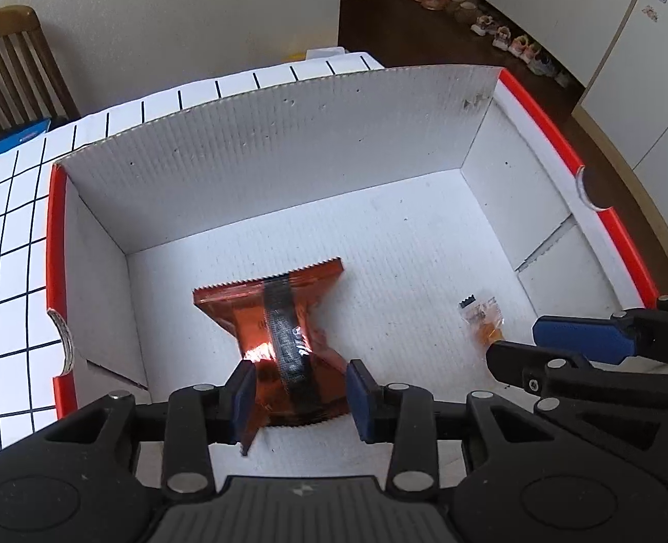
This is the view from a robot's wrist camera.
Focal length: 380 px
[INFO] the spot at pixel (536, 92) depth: 157 centimeters
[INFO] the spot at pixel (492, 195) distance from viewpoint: 27 centimeters
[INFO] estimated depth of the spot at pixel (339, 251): 26 centimeters
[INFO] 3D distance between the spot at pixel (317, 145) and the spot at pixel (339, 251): 7 centimeters
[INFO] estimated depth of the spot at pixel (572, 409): 9 centimeters
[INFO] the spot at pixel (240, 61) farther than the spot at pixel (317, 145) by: 78 centimeters
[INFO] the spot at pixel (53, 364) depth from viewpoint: 21 centimeters
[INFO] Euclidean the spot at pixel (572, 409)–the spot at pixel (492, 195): 21 centimeters
